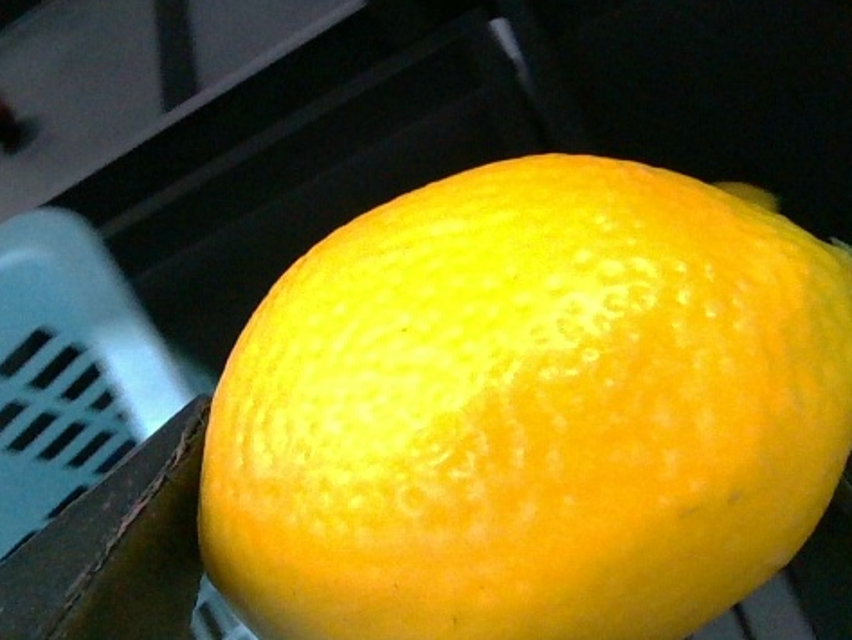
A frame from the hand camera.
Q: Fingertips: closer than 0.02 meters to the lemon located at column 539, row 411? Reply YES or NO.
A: NO
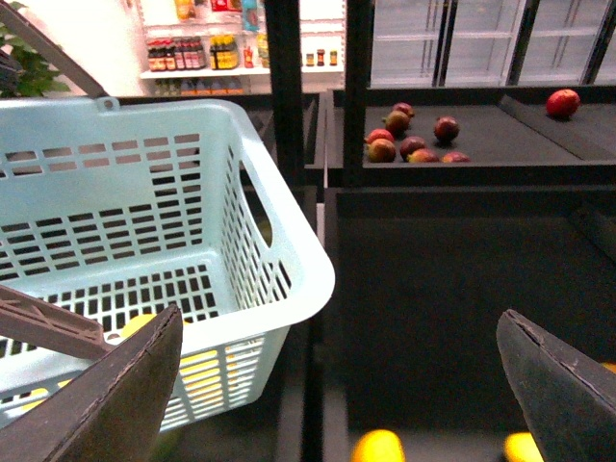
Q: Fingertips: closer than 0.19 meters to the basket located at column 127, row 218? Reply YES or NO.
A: NO
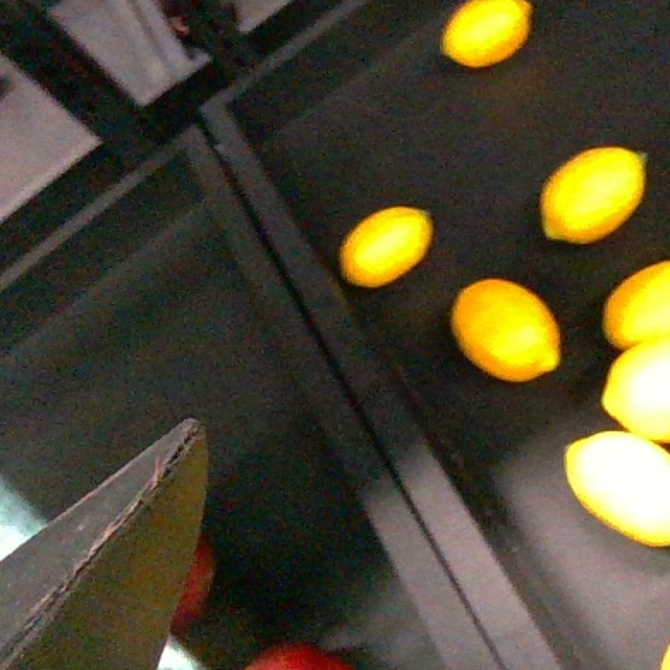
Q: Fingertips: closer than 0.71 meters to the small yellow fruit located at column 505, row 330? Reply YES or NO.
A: YES
